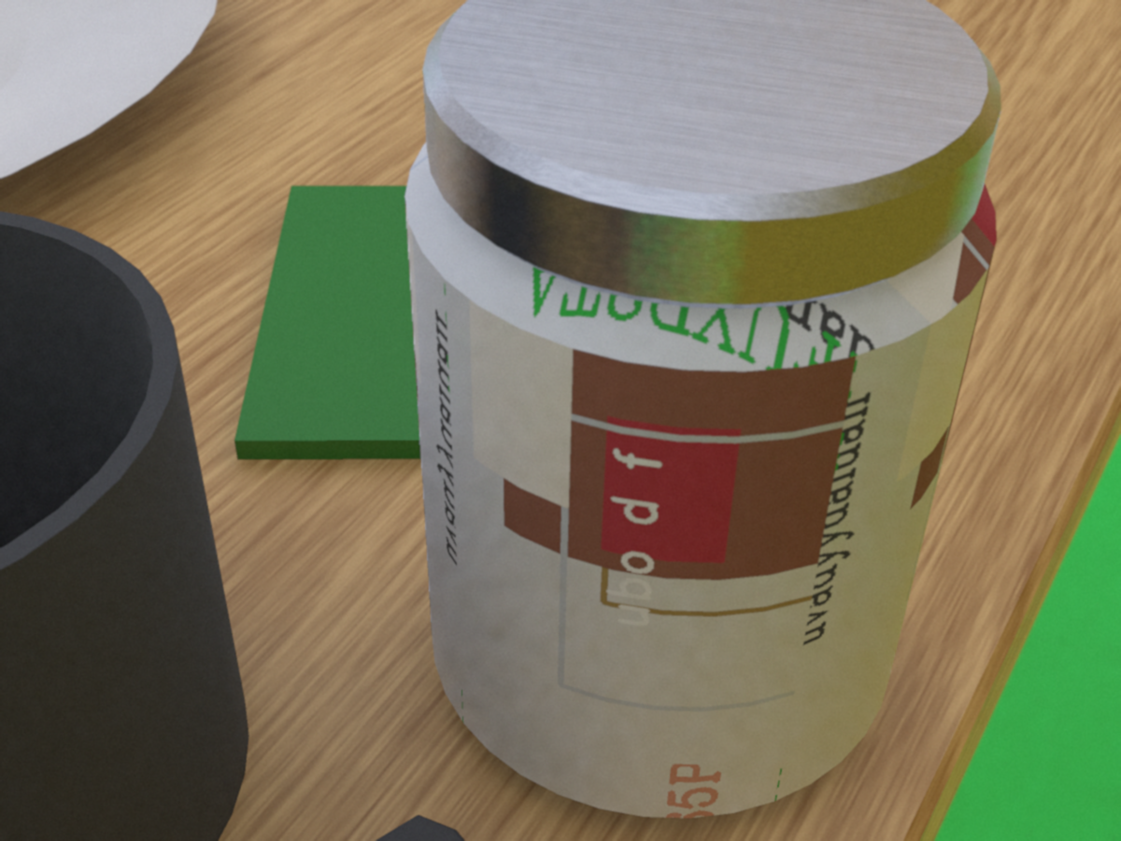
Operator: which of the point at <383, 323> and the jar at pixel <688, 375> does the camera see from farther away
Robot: The point at <383, 323>, it's more distant.
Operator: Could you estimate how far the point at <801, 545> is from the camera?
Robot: About 18.7 cm.
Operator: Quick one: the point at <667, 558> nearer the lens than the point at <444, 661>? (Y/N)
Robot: Y
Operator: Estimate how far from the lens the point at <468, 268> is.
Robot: I'd estimate 17.8 cm.
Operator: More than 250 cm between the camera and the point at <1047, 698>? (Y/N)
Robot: N
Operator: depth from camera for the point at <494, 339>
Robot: Roughly 17.6 cm.
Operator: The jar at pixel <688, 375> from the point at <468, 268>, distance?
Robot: Approximately 3.1 cm.
